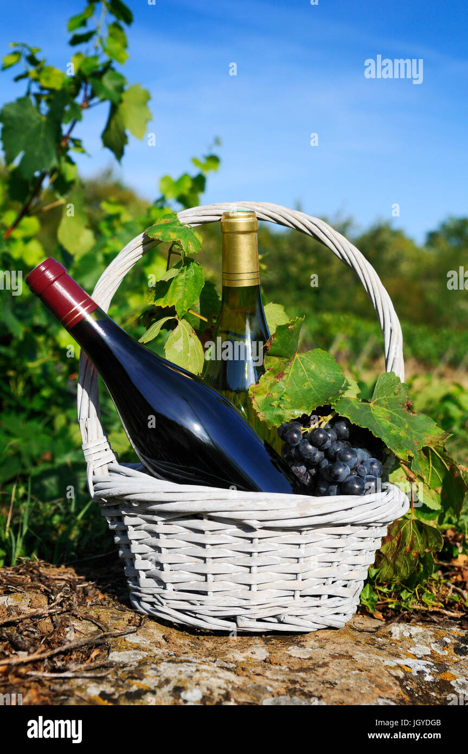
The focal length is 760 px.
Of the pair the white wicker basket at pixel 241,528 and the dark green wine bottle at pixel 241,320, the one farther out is the dark green wine bottle.
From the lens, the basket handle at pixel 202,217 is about 70 cm away.
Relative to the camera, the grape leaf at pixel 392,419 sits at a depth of 65 cm.
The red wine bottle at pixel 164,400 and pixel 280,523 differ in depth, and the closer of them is pixel 280,523.
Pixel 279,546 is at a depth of 59 cm.
